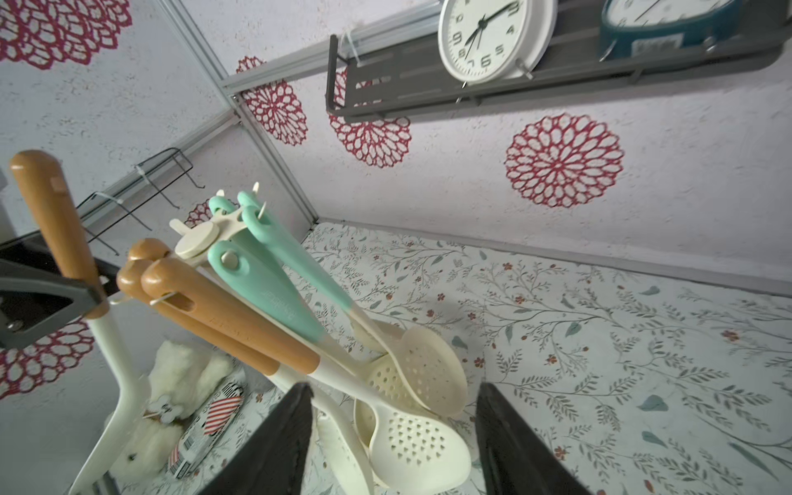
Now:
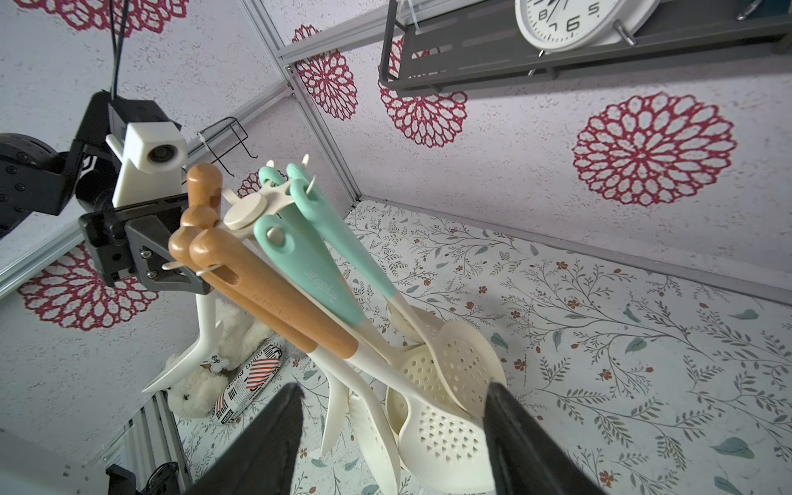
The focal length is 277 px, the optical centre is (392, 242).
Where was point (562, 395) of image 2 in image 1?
[517, 384]
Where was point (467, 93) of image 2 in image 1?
[409, 118]
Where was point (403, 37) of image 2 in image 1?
[346, 69]
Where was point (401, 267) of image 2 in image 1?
[363, 285]
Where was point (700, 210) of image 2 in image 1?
[608, 208]
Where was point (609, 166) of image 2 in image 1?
[535, 176]
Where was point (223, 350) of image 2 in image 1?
[175, 396]
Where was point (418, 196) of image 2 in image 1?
[375, 214]
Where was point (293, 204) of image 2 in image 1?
[246, 229]
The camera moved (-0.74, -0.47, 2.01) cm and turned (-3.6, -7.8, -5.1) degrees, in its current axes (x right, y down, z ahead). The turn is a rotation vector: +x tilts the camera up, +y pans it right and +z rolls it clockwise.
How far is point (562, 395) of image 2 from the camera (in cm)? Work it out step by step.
In image 1: (517, 384)
Lens distortion: small, but non-square pixels can throw off triangulation
Depth by eye ≈ 38.9 cm
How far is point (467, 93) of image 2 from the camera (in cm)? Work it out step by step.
In image 1: (409, 118)
Lens distortion: small, but non-square pixels can throw off triangulation
Depth by eye ≈ 49.8 cm
